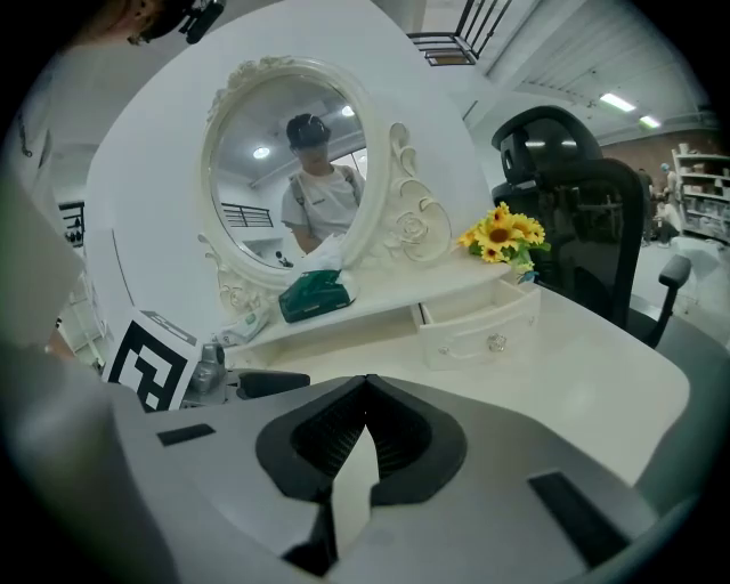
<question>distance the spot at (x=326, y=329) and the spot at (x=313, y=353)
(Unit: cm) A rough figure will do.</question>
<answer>about 8 cm</answer>
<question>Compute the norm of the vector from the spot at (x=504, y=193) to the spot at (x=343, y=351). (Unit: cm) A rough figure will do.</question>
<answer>about 63 cm</answer>
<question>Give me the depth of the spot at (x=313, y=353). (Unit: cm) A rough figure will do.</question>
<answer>about 39 cm</answer>
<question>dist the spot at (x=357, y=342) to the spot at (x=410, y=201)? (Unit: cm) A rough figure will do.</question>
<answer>about 32 cm</answer>
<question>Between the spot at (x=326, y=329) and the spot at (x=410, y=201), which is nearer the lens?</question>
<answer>the spot at (x=410, y=201)</answer>
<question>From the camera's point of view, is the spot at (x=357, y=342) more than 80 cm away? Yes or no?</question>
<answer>no</answer>
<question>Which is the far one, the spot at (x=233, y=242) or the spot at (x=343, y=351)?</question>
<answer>the spot at (x=233, y=242)</answer>
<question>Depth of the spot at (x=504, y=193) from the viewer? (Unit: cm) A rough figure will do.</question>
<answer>about 39 cm</answer>
